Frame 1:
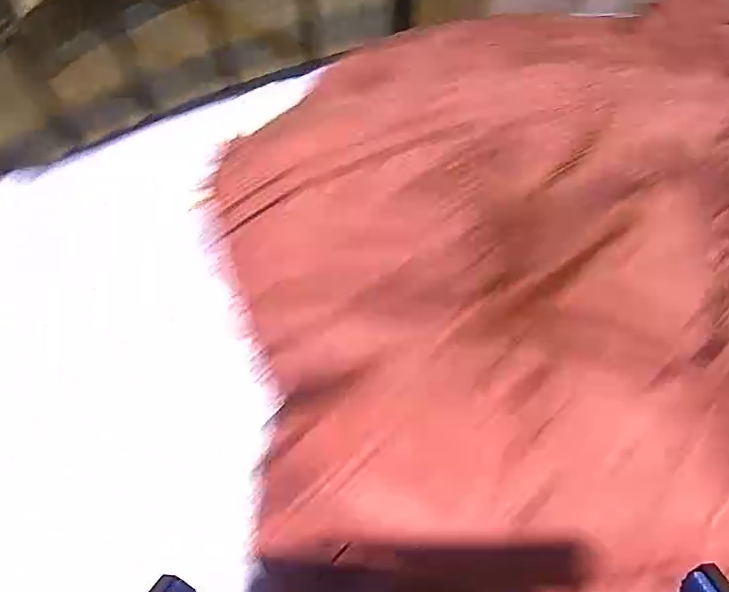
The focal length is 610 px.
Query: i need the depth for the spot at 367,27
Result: 1010 mm from the camera.
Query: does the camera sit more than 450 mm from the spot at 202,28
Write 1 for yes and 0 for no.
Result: 1
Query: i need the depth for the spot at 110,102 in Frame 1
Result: About 980 mm.
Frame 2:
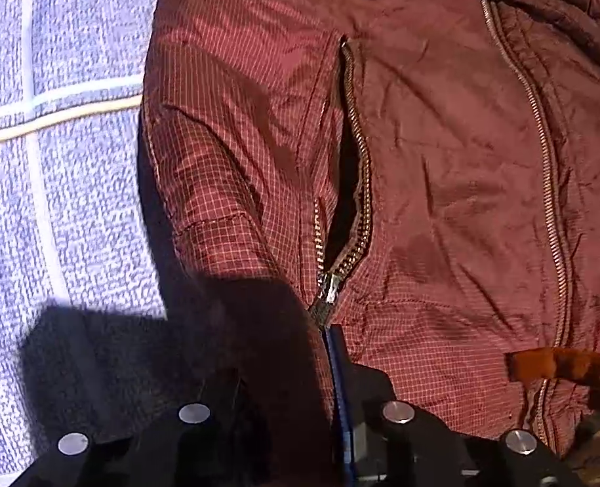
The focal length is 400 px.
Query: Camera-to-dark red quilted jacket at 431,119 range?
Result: That's 215 mm.
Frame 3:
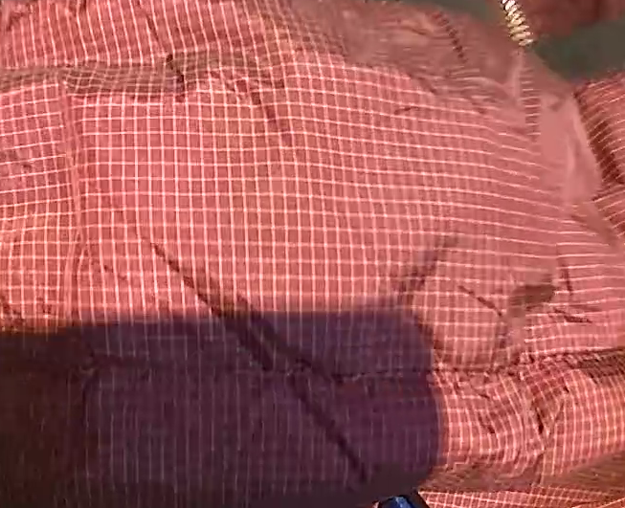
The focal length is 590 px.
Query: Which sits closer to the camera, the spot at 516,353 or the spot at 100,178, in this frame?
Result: The spot at 100,178 is nearer the lens.
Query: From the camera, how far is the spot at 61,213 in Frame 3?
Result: About 92 mm.
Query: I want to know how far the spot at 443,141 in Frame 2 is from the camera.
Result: Looks like 215 mm.
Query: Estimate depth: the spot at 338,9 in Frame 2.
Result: I'd say 210 mm.
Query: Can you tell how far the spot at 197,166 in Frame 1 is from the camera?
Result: Roughly 262 mm from the viewpoint.
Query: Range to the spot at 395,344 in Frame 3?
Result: It's about 108 mm away.
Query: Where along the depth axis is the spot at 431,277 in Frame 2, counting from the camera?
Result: Around 194 mm.
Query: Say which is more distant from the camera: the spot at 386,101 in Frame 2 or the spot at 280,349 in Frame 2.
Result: The spot at 386,101 in Frame 2 sits farther back.
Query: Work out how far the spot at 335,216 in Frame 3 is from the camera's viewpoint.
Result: About 105 mm from the camera.
